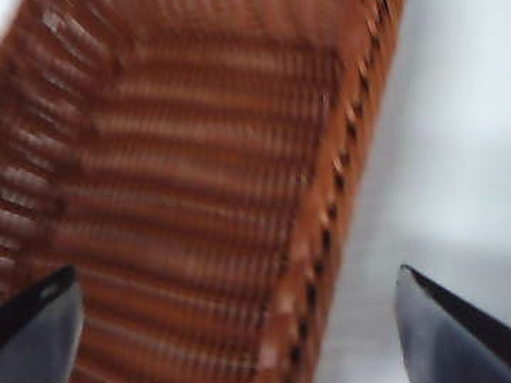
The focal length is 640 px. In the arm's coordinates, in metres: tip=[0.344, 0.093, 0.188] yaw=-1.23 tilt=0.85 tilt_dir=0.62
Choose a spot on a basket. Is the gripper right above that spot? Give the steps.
Basket: at (165, 140)
Spot straight below the gripper: (350, 376)
Offset right in the picture: about -0.089 m
Offset up in the picture: about 0.121 m
Picture right, in the arm's axes = (cos(yaw), sin(yaw)) = (cos(-1.23), sin(-1.23)) = (0.334, -0.942)
Picture up, in the arm's axes = (-sin(yaw), cos(yaw)) = (0.942, 0.334)
Move = offset right * picture right + offset up * picture up = -0.089 * (0.334, -0.942) + 0.121 * (0.942, 0.334) = (0.084, 0.124) m
Target = tip + move = (0.344, 0.093) + (0.084, 0.124) = (0.428, 0.217) m
Length of the move = sqrt(0.084^2 + 0.124^2) = 0.150 m
Lined up (within 0.02 m)? 0.150 >= 0.02, so no
